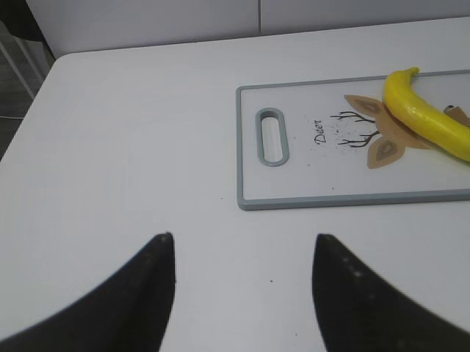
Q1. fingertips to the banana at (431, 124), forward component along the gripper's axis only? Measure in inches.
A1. 12.7

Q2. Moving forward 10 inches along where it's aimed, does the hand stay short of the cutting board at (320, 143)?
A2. yes

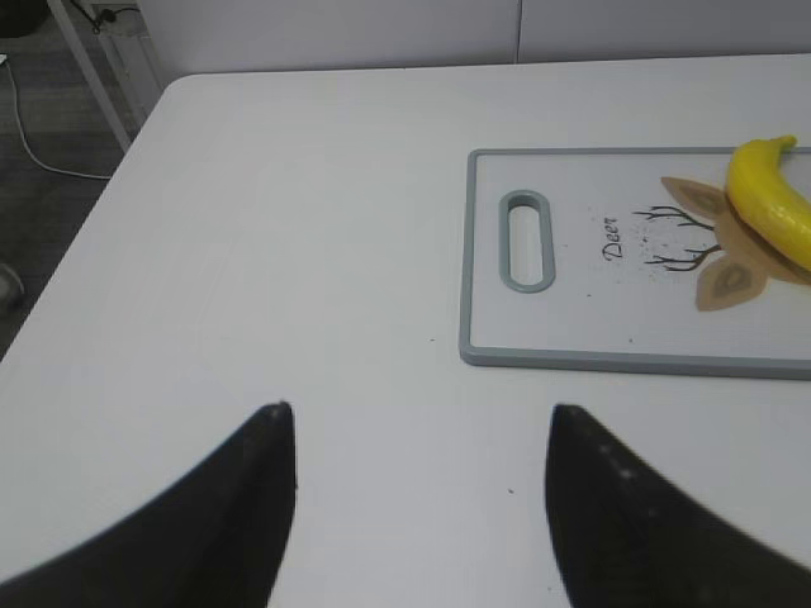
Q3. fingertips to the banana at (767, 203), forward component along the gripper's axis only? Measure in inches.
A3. 13.3

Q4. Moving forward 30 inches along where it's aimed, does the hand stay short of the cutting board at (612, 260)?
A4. no

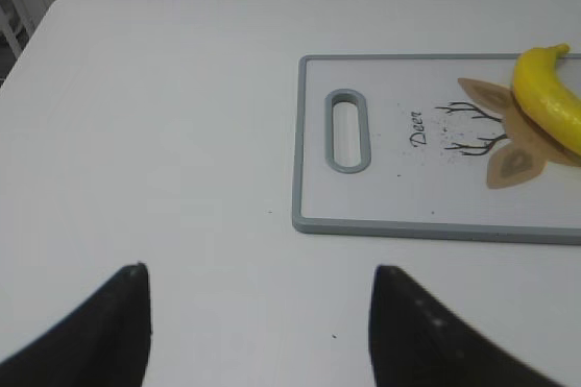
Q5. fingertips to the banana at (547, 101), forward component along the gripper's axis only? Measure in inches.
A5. 13.3

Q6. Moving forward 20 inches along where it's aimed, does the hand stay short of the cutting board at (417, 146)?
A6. no

